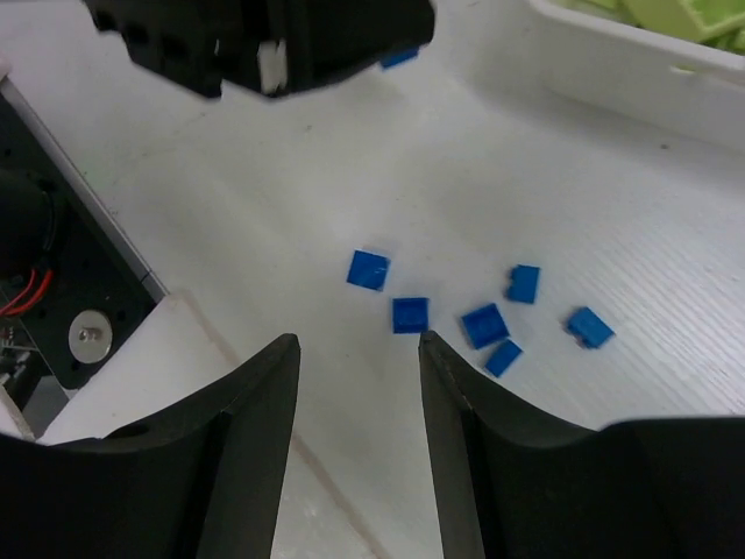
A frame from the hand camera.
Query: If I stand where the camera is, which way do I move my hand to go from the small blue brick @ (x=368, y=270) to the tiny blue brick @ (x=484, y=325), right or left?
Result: Right.
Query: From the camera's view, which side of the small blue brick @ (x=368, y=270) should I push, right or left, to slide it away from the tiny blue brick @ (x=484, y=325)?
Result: Right.
